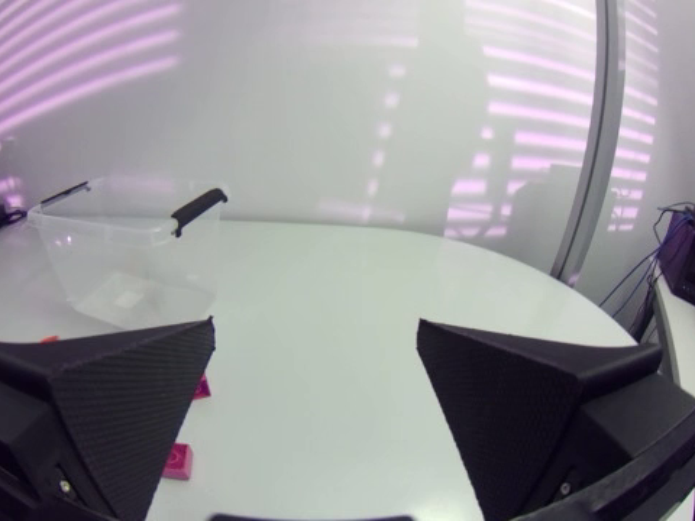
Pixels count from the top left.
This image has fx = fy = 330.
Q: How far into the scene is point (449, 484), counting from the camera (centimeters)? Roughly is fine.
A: 26 cm
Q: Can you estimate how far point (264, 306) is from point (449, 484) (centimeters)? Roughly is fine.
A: 36 cm
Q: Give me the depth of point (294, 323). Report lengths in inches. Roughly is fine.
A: 18 in
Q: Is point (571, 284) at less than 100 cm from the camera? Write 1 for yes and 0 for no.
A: 1
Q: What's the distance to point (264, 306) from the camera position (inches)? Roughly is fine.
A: 19 in
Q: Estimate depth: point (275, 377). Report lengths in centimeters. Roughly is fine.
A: 37 cm
